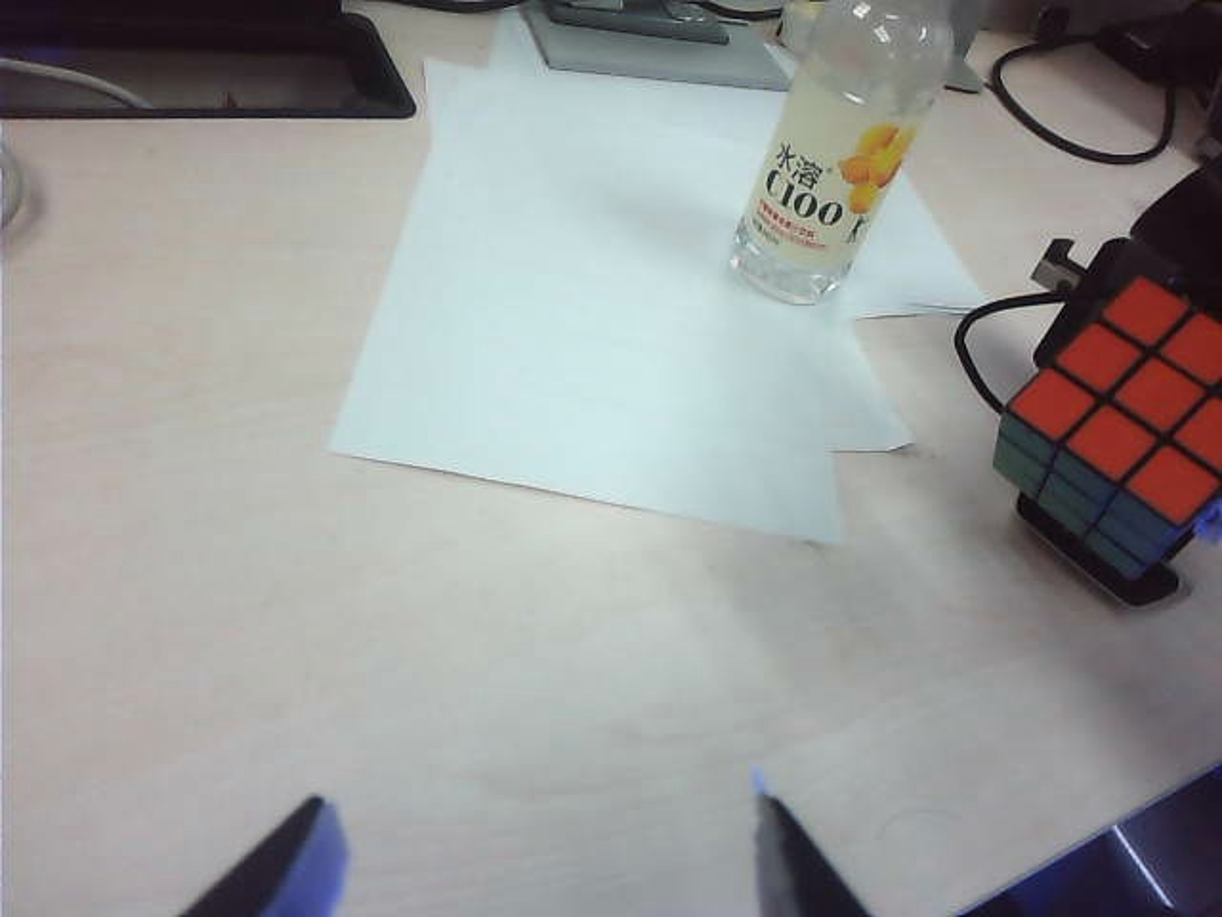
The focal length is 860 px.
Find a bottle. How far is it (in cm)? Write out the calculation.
Position in the image: (867, 81)
Opposite edges: (780, 117), (900, 163)
Span in the image = √((900 − 780)² + (163 − 117)²) = 129 px
Real span ≈ 6.0 cm
Distance = focal length × real span / span in the image = 860 × 6.0 / 129 = 40.0 cm
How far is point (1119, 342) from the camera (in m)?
0.253
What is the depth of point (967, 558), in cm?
37.5
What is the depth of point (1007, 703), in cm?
33.2
